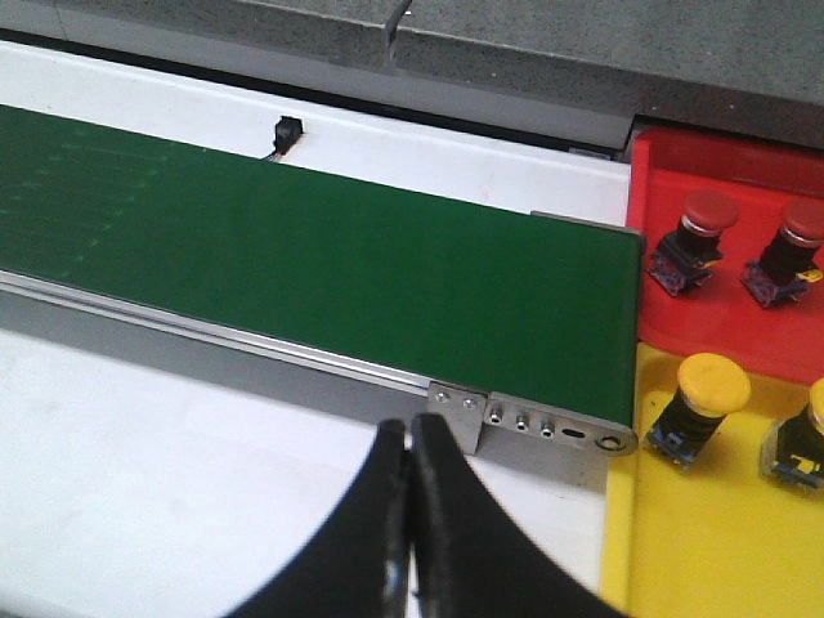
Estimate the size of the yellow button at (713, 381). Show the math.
Real size ≈ 3.5 cm
Edge pixels: (699, 353), (729, 412)
Size in pixels = √((729 − 699)² + (412 − 353)²) = 66 px
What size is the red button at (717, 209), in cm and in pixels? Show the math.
Real size ≈ 3.6 cm
Edge pixels: (684, 209), (738, 209)
Size in pixels = 738 − 684 = 54 px
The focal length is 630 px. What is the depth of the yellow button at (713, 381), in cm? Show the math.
Depth = focal length × real size ÷ size in pixels = 630 × 3.5 ÷ 66 = 33.4 cm
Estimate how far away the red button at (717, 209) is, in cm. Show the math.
Depth = focal length × real size ÷ size in pixels = 630 × 3.6 ÷ 54 = 42.0 cm
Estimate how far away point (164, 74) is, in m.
0.658
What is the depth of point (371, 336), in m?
0.367
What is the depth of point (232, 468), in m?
0.387
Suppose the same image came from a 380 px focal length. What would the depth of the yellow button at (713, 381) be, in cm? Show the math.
Depth = focal length × real size ÷ size in pixels = 380 × 3.5 ÷ 66 = 20.2 cm
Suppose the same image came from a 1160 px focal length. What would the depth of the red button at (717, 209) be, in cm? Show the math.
Depth = focal length × real size ÷ size in pixels = 1160 × 3.6 ÷ 54 = 77.3 cm
